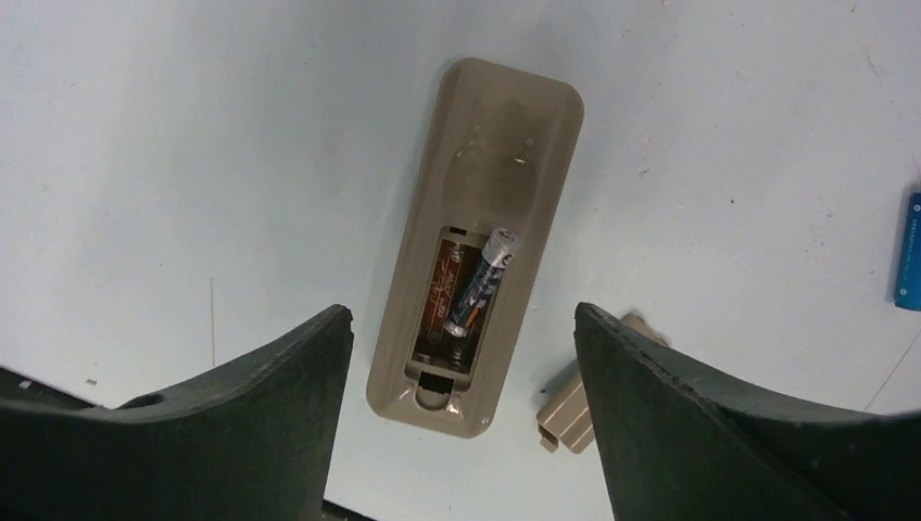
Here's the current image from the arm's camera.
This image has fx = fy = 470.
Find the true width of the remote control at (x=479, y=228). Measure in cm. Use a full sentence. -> The span of the remote control at (x=479, y=228) from edge to edge is 5.0 cm.
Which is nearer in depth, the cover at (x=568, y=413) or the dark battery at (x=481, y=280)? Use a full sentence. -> Checking the cover at (x=568, y=413) against the dark battery at (x=481, y=280), the one with less depth is the dark battery.
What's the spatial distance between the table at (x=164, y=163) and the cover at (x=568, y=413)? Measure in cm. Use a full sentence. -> The distance of the table at (x=164, y=163) from the cover at (x=568, y=413) is about 18.2 cm.
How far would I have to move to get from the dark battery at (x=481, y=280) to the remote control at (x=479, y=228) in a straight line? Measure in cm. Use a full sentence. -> Taking depth into account, the dark battery at (x=481, y=280) and the remote control at (x=479, y=228) are 1.8 cm apart.
